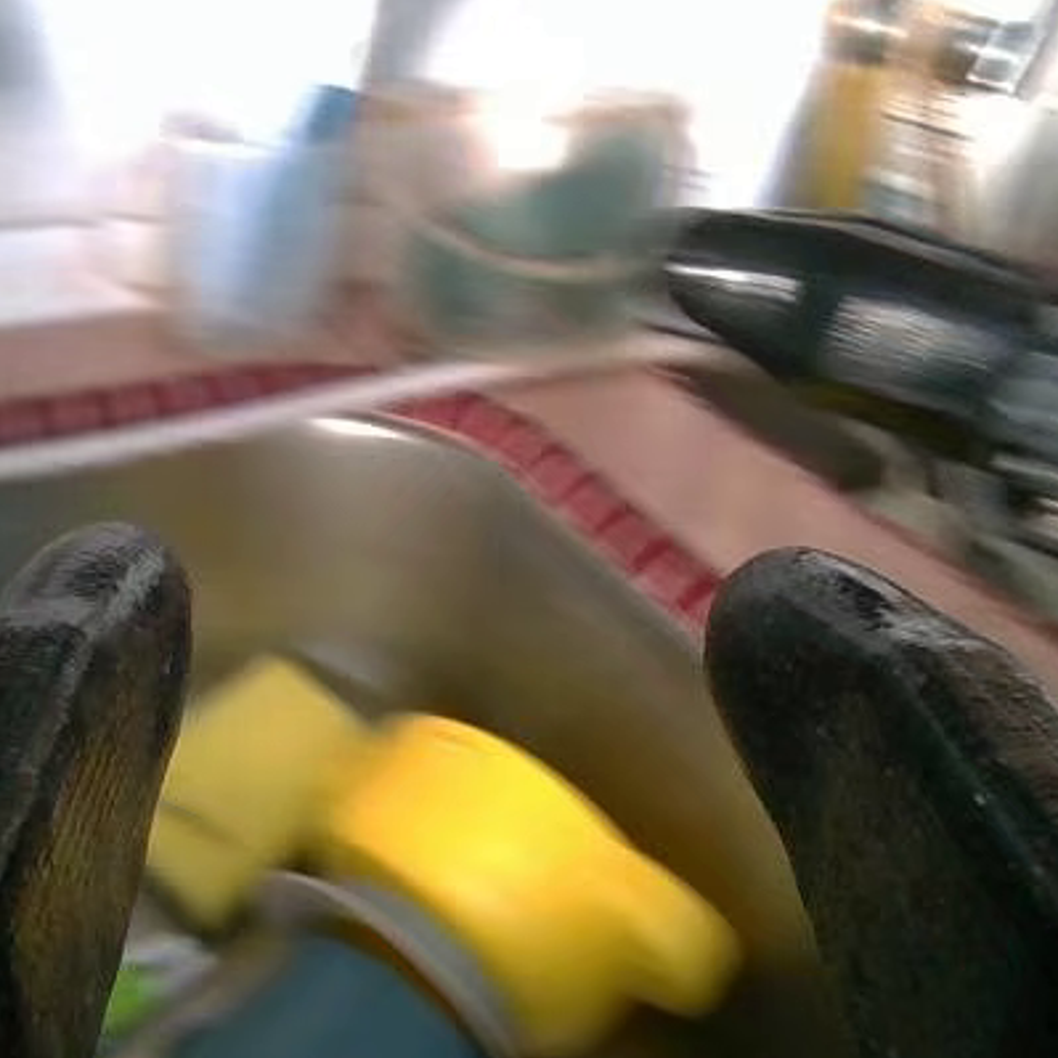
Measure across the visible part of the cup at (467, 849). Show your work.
Real size ≈ 10.6 cm
Edges: (360, 757), (647, 1004)
Apparent size = √((647 − 360)² + (1004 − 757)²) = 379 px
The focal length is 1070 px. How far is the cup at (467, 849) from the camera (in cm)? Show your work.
Distance = focal length × real size / apparent size = 1070 × 10.6 / 379 = 29.9 cm
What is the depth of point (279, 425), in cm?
36.3
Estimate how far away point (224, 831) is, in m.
0.364
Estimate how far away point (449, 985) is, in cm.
26.9
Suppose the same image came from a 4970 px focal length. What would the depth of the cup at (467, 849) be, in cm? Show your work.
Distance = focal length × real size / apparent size = 4970 × 10.6 / 379 = 139.0 cm
